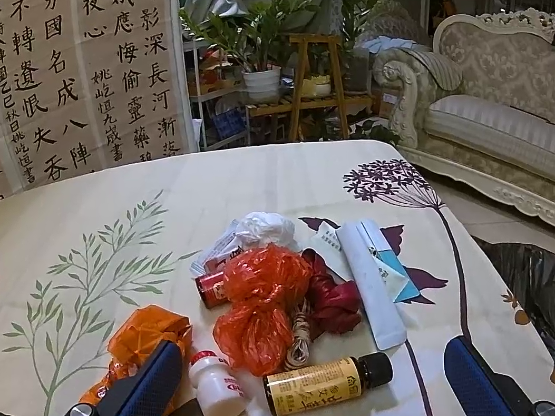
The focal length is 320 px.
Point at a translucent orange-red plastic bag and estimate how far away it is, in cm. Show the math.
Position in the image: (265, 283)
Edges: (241, 367), (274, 245)
Span in pixels = √((274 − 241)² + (367 − 245)²) = 126 px
Physical span ≈ 7.7 cm
Distance = focal length × physical span / span in pixels = 320 × 7.7 / 126 = 19.6 cm
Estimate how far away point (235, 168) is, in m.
0.410
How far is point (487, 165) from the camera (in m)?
1.371
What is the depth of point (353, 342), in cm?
20.5
